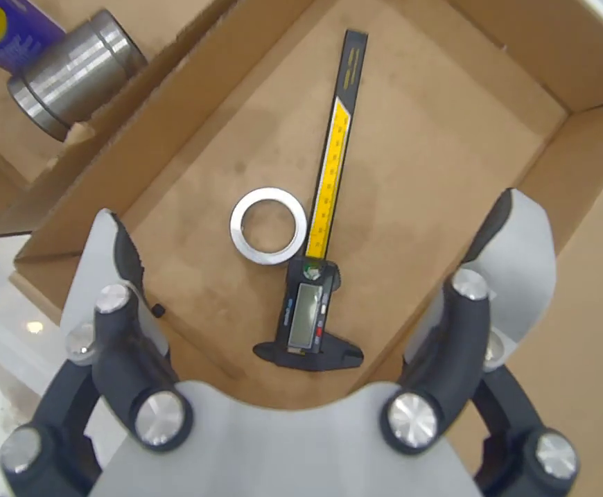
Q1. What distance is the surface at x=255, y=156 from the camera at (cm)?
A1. 22.1 cm

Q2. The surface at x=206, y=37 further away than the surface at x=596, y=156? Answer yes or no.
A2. No

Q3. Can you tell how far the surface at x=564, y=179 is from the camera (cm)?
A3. 20.3 cm

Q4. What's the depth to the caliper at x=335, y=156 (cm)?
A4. 21.9 cm

